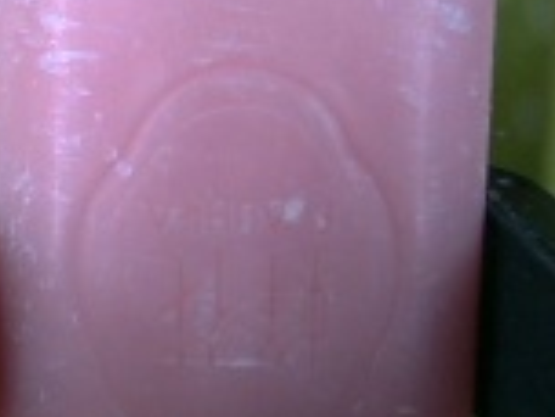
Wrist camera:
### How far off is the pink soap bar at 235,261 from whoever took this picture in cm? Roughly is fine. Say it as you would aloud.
eight centimetres

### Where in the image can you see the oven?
no oven visible

